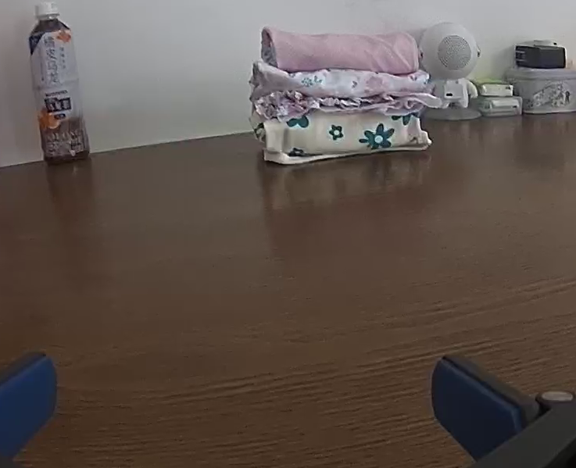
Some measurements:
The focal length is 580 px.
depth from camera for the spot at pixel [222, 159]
About 63.7 centimetres.
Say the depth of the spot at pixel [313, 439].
About 21.3 centimetres.
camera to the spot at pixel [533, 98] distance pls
About 77.1 centimetres.
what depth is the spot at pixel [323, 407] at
About 23.2 centimetres.
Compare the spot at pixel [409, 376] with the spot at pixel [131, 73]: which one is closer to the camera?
The spot at pixel [409, 376].
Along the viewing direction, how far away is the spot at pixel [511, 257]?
About 34.9 centimetres.
